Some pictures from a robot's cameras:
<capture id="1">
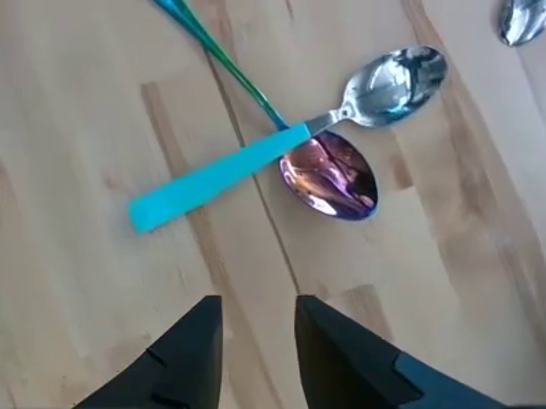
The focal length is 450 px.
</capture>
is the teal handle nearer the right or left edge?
left

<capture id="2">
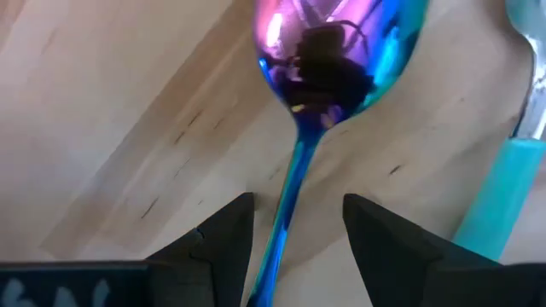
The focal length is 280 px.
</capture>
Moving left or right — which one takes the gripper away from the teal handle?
left

